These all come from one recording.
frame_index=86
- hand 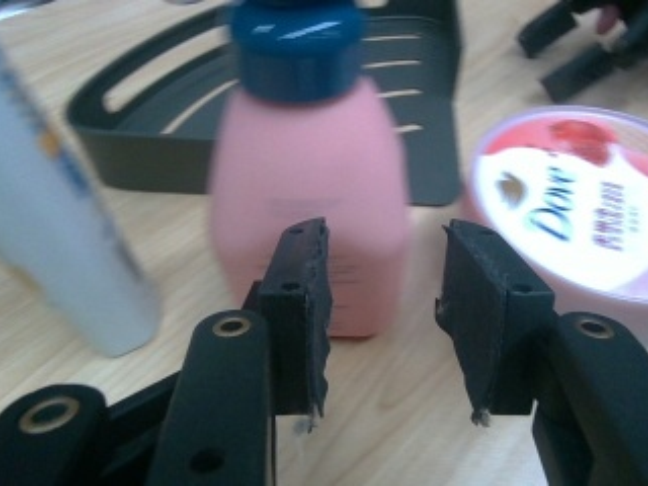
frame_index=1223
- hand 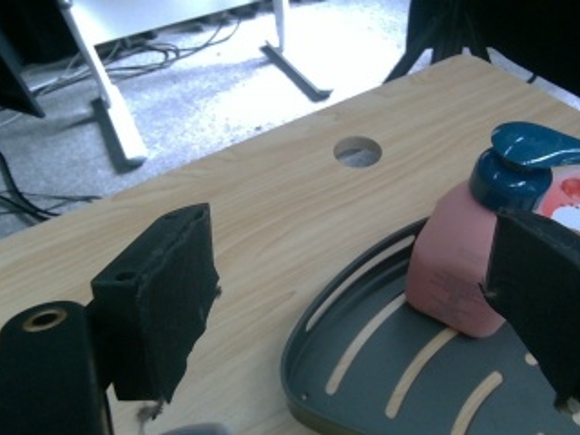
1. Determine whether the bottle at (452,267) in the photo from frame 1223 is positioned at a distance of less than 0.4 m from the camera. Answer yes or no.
yes
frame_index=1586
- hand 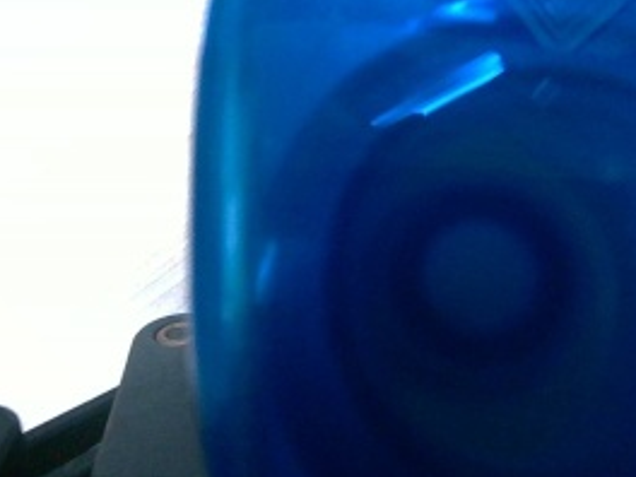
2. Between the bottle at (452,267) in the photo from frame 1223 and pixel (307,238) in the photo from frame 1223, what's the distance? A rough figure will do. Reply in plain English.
The distance is about 0.14 m.
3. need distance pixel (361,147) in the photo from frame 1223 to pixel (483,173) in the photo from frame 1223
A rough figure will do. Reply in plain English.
Just about 0.24 m.
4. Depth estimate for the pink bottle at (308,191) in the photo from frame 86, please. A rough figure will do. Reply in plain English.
That's 0.13 m.
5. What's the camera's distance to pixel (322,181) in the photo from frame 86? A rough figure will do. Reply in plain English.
The camera is 0.13 m from pixel (322,181) in the photo from frame 86.
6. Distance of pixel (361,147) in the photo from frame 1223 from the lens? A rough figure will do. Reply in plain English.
It's roughly 0.43 m from the lens.
